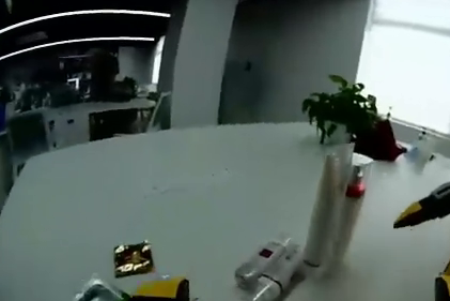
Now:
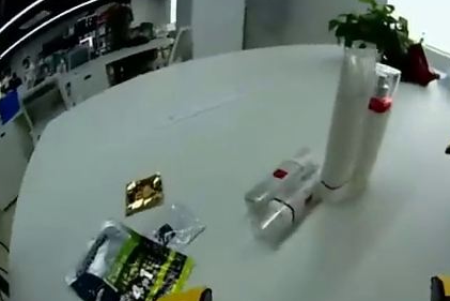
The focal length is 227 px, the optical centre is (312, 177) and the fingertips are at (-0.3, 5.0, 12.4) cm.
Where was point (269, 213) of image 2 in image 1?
[258, 288]
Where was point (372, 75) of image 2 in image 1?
[349, 167]
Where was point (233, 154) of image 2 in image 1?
[219, 232]
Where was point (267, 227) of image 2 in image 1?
[257, 300]
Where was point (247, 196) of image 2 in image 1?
[237, 272]
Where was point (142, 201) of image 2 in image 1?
[132, 266]
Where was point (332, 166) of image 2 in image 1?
[314, 246]
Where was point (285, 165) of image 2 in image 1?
[271, 245]
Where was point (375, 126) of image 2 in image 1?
[351, 211]
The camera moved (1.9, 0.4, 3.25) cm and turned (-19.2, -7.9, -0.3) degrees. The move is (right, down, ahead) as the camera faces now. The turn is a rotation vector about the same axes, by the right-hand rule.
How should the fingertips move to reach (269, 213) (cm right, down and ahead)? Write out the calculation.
Same point in image 1: (258, 288)
Lens distortion: too large to triangulate
Depth ~ 23.8 cm
Right of the camera = (x - centre x) * depth / focal length = (269 - 312) * 23.8 / 227 = -4.5 cm
Down from the camera = (y - centre y) * depth / focal length = (213 - 177) * 23.8 / 227 = 3.8 cm
From the fingertips = (right, down, depth) - fingertips = (-4.5, 3.8, 23.8) - (-0.3, 5.0, 12.4) = (-4.2, -1.2, 11.4) cm
Between the fingers? no
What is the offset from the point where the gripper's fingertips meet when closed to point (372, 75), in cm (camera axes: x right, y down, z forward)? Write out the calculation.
Same point in image 1: (349, 167)
Lens distortion: too large to triangulate
Depth ~ 20.6 cm
Right of the camera ~ 6.0 cm
Down from the camera ~ -10.2 cm
From the fingertips = (right, down, depth) - fingertips = (6.0, -10.2, 20.6) - (-0.3, 5.0, 12.4) = (6.3, -15.2, 8.2) cm
Between the fingers? no
